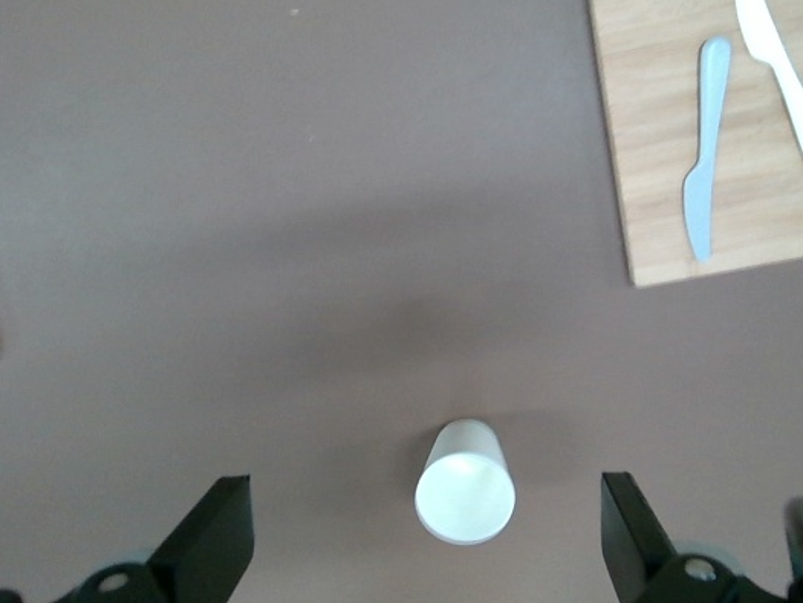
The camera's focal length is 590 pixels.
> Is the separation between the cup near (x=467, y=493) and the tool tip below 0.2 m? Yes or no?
No
